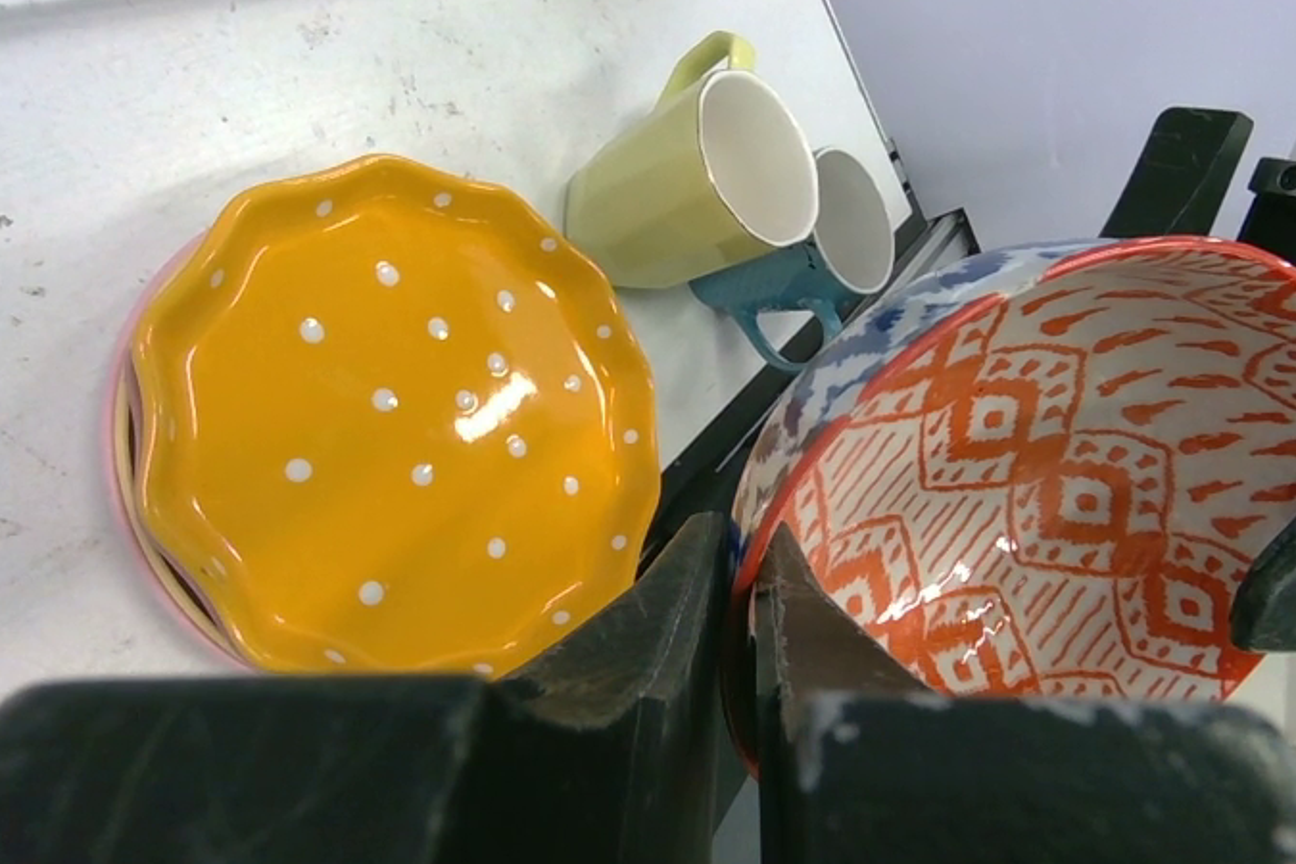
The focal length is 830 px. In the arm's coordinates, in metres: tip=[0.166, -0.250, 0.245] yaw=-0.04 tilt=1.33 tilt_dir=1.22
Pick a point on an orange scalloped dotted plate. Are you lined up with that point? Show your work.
Orange scalloped dotted plate: at (396, 480)
Spot straight below the gripper: (298, 592)
Error right in the image ≈ 0.025 m
Error up in the image ≈ 0.042 m
Image right, in the arm's axes = (cos(yaw), sin(yaw)) = (cos(-0.04), sin(-0.04)) = (0.999, -0.040)
Image up, in the arm's axes = (-sin(yaw), cos(yaw)) = (0.040, 0.999)
Move = error right × image right + error up × image up = 0.025 × (0.999, -0.040) + 0.042 × (0.040, 0.999) = (0.027, 0.041) m
New position = tip + move = (0.166, -0.250) + (0.027, 0.041) = (0.193, -0.209) m
Length of the move = √(0.027² + 0.041²) = 0.049 m
Lined up (within 0.02 m)? 0.049 ≥ 0.02, so no
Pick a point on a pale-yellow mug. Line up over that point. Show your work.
Pale-yellow mug: at (696, 189)
Spot straight below the gripper: (298, 592)
Error right in the image ≈ 0.106 m
Error up in the image ≈ 0.177 m
Image right, in the arm's axes = (cos(yaw), sin(yaw)) = (cos(-0.04), sin(-0.04)) = (0.999, -0.040)
Image up, in the arm's axes = (-sin(yaw), cos(yaw)) = (0.040, 0.999)
Move = error right × image right + error up × image up = 0.106 × (0.999, -0.040) + 0.177 × (0.040, 0.999) = (0.113, 0.173) m
New position = tip + move = (0.166, -0.250) + (0.113, 0.173) = (0.279, -0.077) m
Length of the move = √(0.113² + 0.173²) = 0.207 m
Lined up to begin with (within 0.02 m)? 0.207 ≥ 0.02, so no
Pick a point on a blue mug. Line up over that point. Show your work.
Blue mug: at (820, 273)
Spot straight below the gripper: (298, 592)
Error right in the image ≈ 0.203 m
Error up in the image ≈ 0.178 m
Image right, in the arm's axes = (cos(yaw), sin(yaw)) = (cos(-0.04), sin(-0.04)) = (0.999, -0.040)
Image up, in the arm's axes = (-sin(yaw), cos(yaw)) = (0.040, 0.999)
Move = error right × image right + error up × image up = 0.203 × (0.999, -0.040) + 0.178 × (0.040, 0.999) = (0.210, 0.170) m
New position = tip + move = (0.166, -0.250) + (0.210, 0.170) = (0.376, -0.080) m
Length of the move = √(0.210² + 0.170²) = 0.270 m
Lined up to begin with (within 0.02 m)? 0.270 ≥ 0.02, so no
